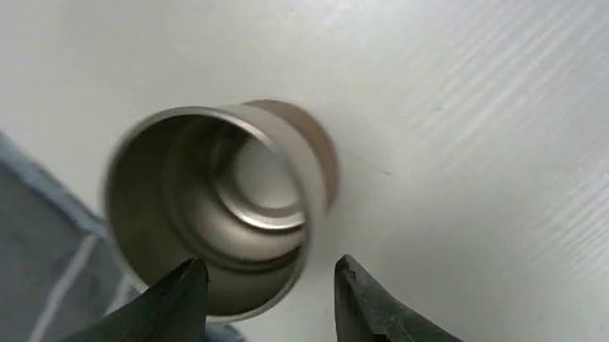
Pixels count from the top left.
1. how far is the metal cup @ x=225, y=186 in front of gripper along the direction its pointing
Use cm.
9.1 cm
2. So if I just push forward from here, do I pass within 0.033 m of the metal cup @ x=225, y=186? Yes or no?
no
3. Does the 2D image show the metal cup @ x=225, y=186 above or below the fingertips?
above
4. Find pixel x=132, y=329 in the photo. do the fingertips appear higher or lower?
higher
